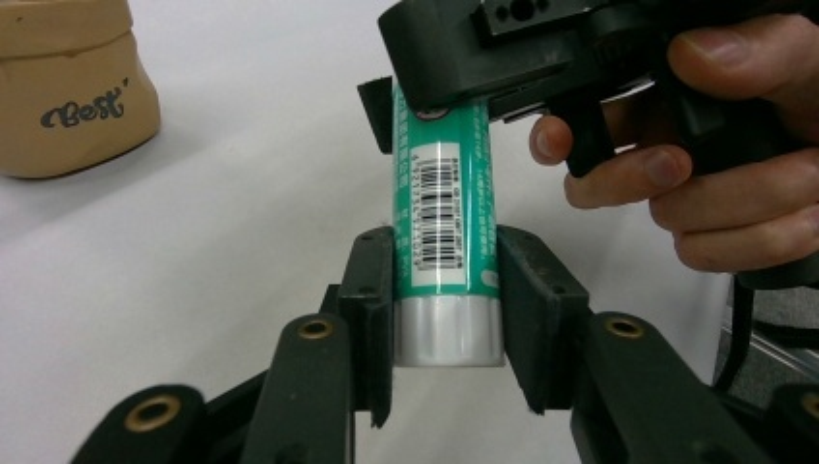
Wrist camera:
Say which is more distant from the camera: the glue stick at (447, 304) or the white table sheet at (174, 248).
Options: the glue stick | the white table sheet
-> the white table sheet
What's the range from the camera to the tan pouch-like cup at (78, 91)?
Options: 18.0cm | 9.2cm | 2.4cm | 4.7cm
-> 18.0cm
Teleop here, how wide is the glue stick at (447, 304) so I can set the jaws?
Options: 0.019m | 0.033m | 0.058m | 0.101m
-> 0.019m
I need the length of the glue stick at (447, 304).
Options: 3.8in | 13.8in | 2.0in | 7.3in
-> 2.0in
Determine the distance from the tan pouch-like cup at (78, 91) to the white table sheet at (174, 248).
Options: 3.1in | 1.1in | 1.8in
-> 3.1in
